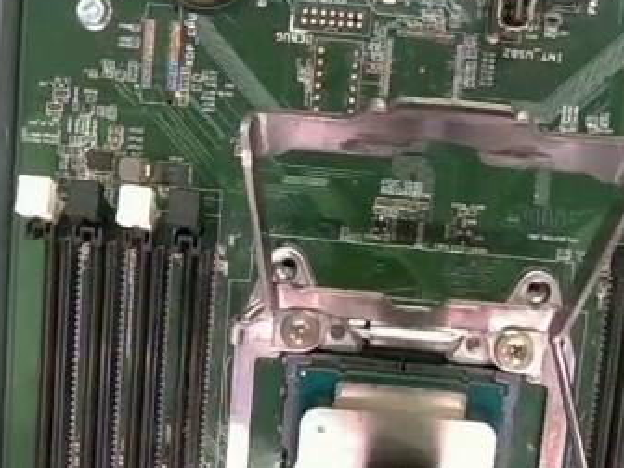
Please tell me the depth of the cpu at (346,450) as seen from the camera.
0.162 metres
How much distance lies between the motherboard socket at (255,379) and the point at (197,450), point to point?
0.022 metres
Camera distance of the point at (197,450)?
0.172 metres
Can you measure the cpu at (346,450) to the point at (221,155)?
0.071 metres
Tell me the distance between the camera and the point at (556,296).
0.162 metres
checking depth order, the point at (520,6) or the point at (221,155) nearer the camera?
The point at (520,6)
Give me the depth of the motherboard socket at (255,379).
0.168 metres
